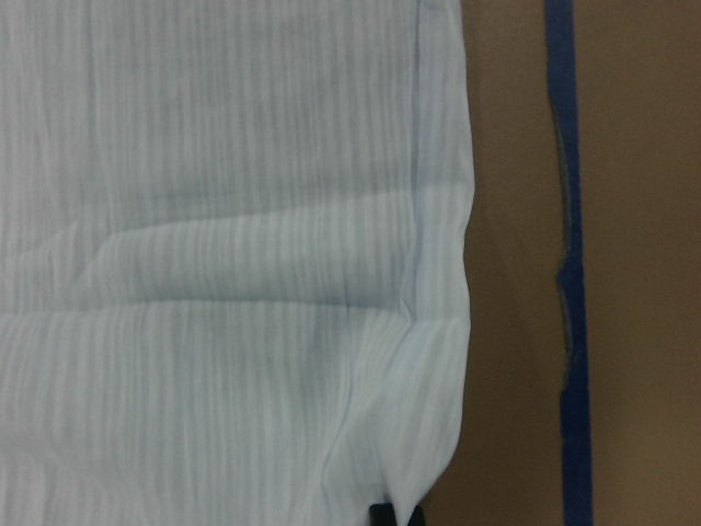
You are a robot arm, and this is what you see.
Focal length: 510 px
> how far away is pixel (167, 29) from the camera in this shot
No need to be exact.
About 7 inches.
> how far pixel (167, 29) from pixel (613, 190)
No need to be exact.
roughly 7 inches
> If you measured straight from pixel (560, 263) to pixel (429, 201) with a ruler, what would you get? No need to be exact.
Roughly 2 inches in a straight line.
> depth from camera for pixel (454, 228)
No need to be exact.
Close to 7 inches.
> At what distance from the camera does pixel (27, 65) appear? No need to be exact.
Approximately 7 inches.
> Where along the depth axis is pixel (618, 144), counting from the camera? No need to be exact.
Around 7 inches.
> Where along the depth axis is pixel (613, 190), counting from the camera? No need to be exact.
The depth is 7 inches.
